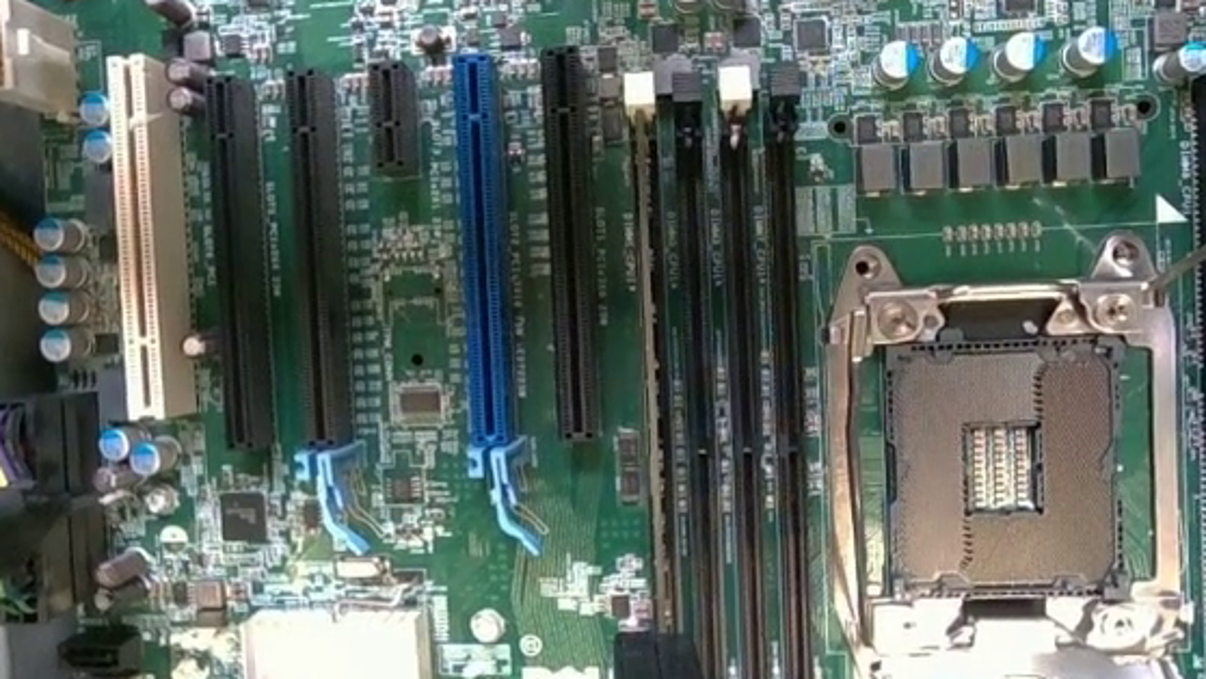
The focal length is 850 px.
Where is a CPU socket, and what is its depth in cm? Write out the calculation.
Location: (1010, 457)
Edges: (827, 481), (1179, 464)
Size in the image = √((1179 − 827)² + (481 − 464)²) = 352 px
Real size ≈ 7.8 cm
Distance = focal length × real size ÷ size in the image = 850 × 7.8 ÷ 352 = 18.8 cm
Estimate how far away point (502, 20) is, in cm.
20.3
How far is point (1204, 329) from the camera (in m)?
0.19
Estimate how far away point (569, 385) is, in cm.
20.0
